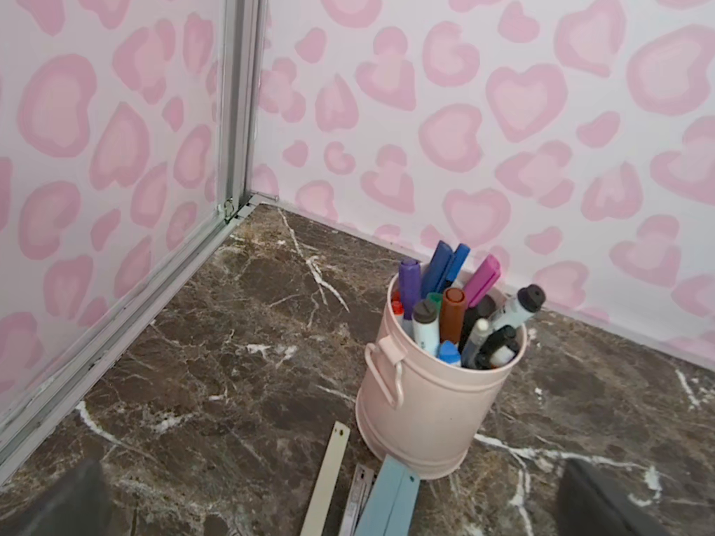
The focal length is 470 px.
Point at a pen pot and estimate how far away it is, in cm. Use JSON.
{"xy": [422, 404], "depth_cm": 29.6}
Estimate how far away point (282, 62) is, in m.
0.528
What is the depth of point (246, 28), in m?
0.496
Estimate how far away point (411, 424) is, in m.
0.308
